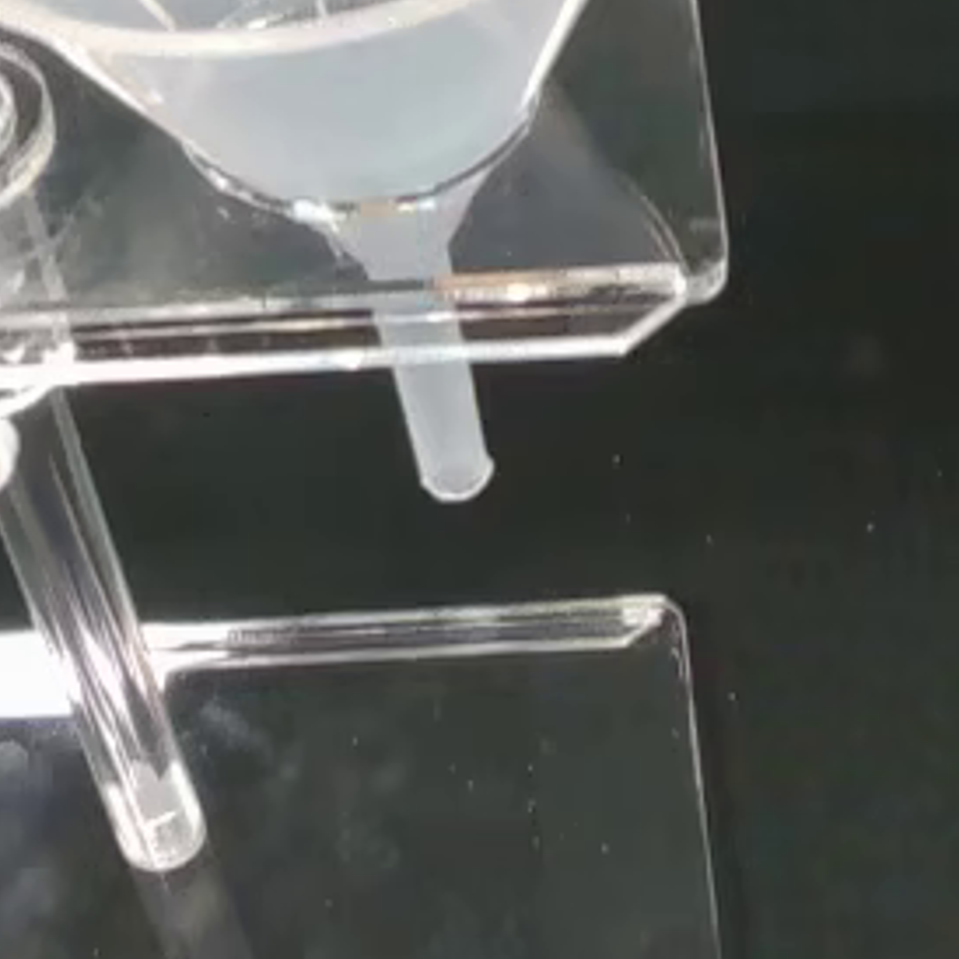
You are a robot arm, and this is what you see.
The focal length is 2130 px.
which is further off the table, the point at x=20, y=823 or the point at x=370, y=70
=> point at x=370, y=70
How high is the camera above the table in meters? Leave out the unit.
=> 0.348
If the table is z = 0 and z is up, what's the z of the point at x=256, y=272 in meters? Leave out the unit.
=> 0.179
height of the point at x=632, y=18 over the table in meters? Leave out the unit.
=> 0.180
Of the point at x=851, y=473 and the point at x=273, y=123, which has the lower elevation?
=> point at x=851, y=473
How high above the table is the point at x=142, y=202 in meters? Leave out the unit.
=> 0.179
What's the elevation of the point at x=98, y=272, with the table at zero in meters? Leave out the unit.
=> 0.179
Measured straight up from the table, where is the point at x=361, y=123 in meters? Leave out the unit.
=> 0.199
